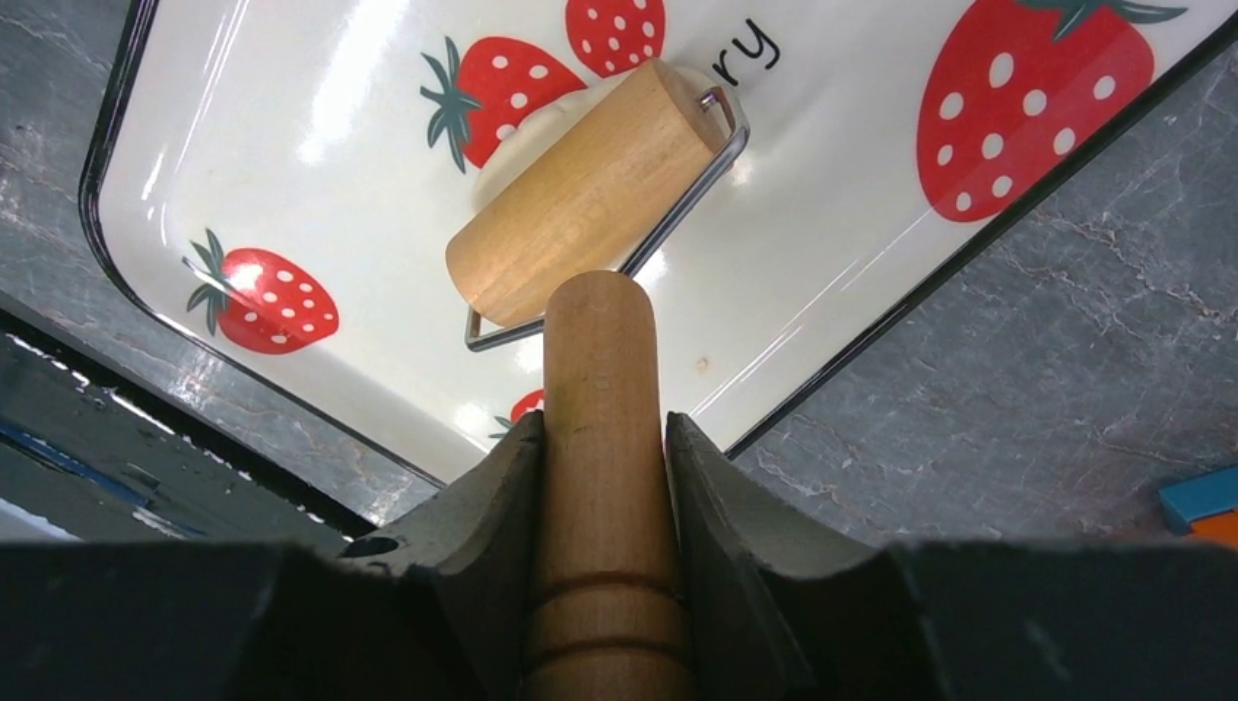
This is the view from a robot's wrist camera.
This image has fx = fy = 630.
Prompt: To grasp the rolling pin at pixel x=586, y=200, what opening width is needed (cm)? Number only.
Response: 4.0

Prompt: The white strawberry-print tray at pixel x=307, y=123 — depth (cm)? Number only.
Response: 22.6

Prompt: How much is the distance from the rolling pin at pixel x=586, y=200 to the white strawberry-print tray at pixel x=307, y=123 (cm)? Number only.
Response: 11.4

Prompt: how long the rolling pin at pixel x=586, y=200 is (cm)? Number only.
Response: 9.7

